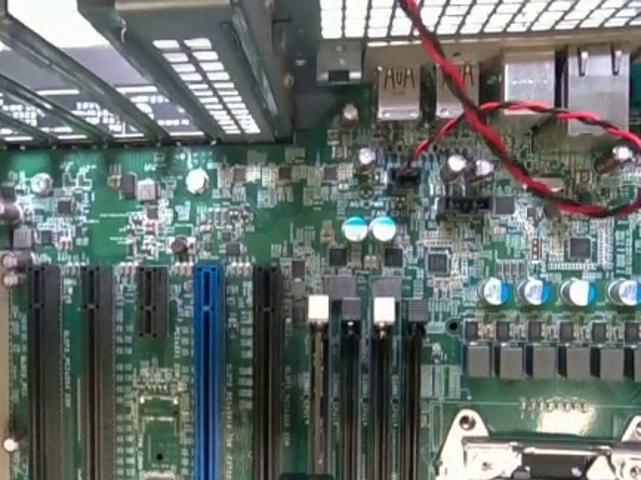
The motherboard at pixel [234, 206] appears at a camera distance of 20.7 cm.
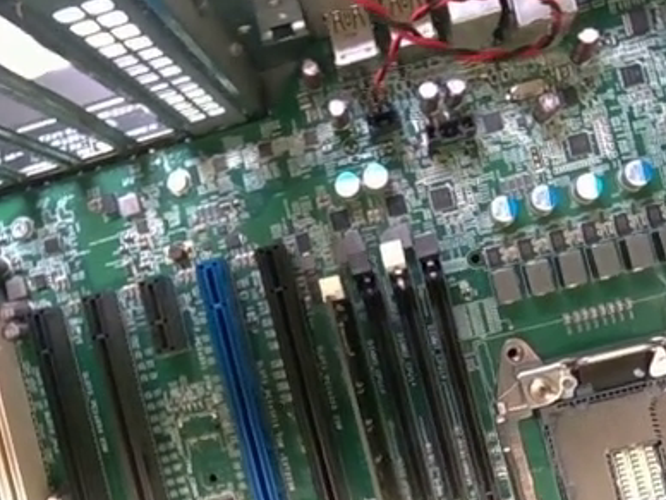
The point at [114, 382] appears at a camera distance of 22.2 cm.
